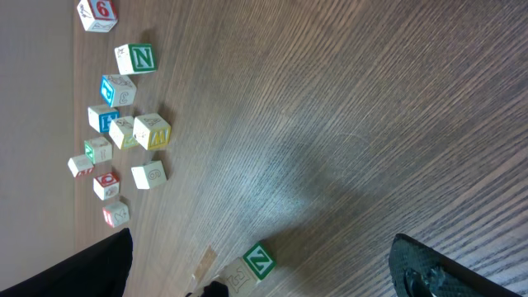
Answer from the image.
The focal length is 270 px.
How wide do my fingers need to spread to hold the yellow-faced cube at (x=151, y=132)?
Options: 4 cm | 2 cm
4 cm
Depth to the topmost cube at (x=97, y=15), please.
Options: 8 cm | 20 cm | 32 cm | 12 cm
32 cm
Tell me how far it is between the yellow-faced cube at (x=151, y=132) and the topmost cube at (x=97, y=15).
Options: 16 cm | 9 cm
16 cm
